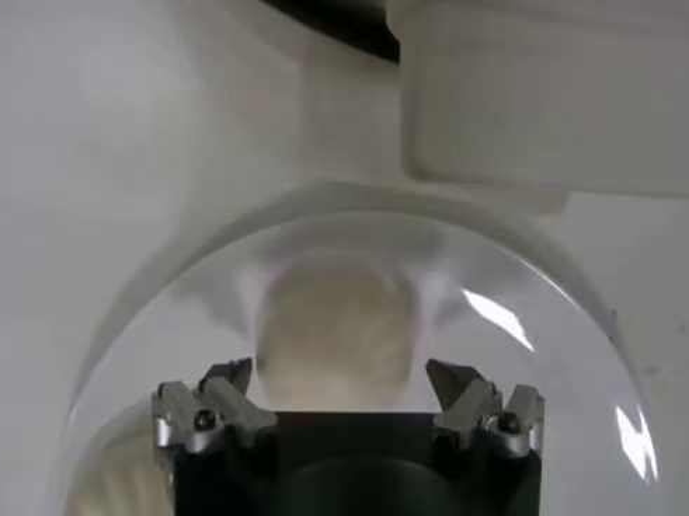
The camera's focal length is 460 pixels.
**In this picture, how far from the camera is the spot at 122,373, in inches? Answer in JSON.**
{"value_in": 8.7}

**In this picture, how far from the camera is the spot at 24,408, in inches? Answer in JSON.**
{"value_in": 9.2}

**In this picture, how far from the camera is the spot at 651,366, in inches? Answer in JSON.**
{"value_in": 11.0}

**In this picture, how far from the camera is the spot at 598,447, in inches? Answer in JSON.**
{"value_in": 10.3}

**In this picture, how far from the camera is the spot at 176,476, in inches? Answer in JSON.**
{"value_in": 5.1}

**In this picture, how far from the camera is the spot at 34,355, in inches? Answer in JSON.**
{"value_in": 9.2}

